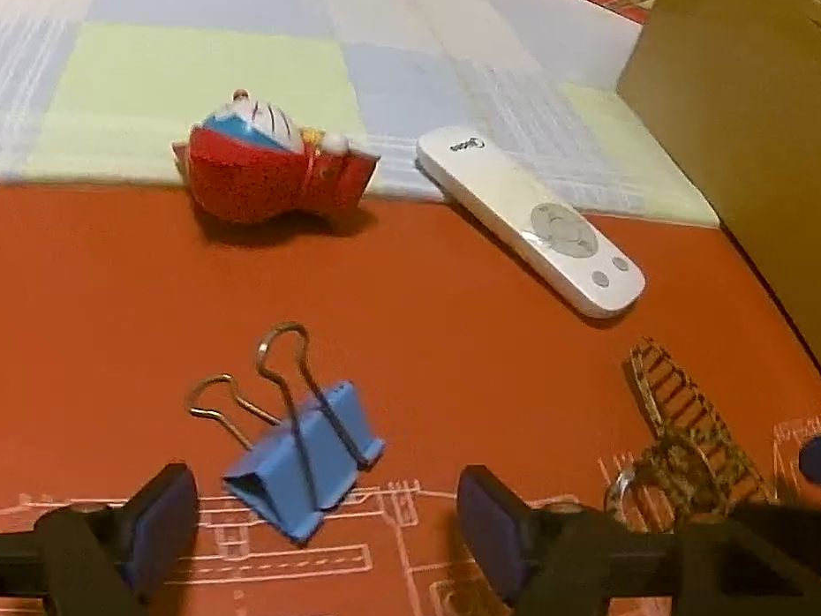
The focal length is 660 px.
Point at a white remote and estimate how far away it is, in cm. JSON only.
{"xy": [471, 169], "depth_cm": 27.3}
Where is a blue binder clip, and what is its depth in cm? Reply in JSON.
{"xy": [310, 456], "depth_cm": 17.0}
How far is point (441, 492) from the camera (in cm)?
18.6
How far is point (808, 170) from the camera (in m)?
0.263
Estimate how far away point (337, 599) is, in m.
0.157
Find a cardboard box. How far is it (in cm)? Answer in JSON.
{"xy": [766, 130], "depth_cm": 28.7}
